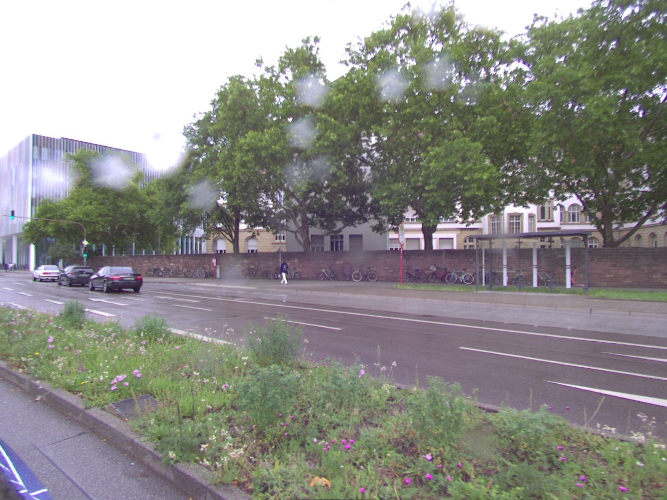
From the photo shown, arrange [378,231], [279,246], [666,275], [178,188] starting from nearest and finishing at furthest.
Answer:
[666,275] → [178,188] → [378,231] → [279,246]

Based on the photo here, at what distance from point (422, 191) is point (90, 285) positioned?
20.6 meters

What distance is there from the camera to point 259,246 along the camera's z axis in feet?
190

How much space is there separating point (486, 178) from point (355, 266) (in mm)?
13136

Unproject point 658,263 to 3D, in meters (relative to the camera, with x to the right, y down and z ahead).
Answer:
(18.16, 0.74, 23.21)

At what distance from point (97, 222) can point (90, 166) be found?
1019cm

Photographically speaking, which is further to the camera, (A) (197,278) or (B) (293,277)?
(A) (197,278)

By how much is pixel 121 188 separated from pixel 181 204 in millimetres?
20294

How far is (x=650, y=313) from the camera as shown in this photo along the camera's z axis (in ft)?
38.9

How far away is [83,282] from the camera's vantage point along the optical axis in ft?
95.9

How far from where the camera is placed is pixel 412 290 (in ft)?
69.0

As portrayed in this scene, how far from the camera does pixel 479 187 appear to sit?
66.1 ft

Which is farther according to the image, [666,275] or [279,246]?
[279,246]

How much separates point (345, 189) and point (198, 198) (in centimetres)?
1182

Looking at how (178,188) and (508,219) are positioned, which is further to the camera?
(508,219)

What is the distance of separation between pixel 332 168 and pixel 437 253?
947 centimetres

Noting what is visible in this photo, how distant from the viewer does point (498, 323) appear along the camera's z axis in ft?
36.7

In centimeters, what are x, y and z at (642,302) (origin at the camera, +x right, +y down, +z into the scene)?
(1034, 170, 1389)

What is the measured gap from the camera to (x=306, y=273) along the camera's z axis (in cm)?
3249

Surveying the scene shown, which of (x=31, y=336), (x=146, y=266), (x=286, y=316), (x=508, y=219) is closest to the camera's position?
(x=31, y=336)

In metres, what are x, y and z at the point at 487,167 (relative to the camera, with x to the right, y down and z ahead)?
(7.51, -3.89, 20.17)

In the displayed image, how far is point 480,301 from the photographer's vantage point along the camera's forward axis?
15456mm

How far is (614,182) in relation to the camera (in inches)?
978
